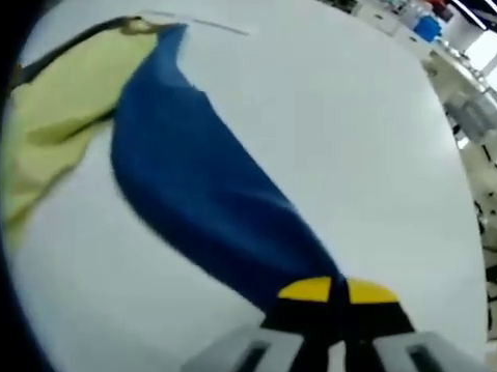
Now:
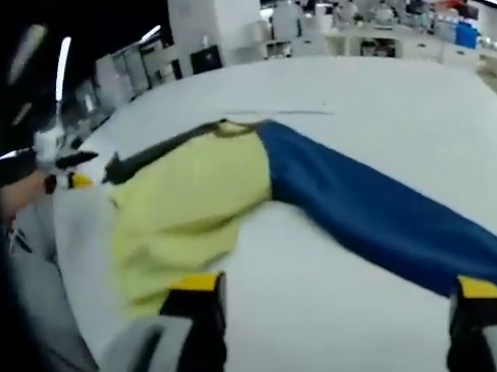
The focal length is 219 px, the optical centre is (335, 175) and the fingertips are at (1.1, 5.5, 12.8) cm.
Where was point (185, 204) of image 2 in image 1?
[60, 103]
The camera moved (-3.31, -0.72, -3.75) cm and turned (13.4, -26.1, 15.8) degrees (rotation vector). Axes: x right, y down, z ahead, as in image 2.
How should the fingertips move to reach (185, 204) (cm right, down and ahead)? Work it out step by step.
Match in image 1: (60, 103)
Lens distortion: too large to triangulate
Estimated depth ≈ 22.3 cm
Right of the camera ≈ -18.6 cm
Down from the camera ≈ 3.6 cm
Offset = (right, down, depth) - fingertips = (-18.6, 3.6, 22.3) - (1.1, 5.5, 12.8) = (-19.7, -1.9, 9.5) cm
Is that point where the fingertips would close? no
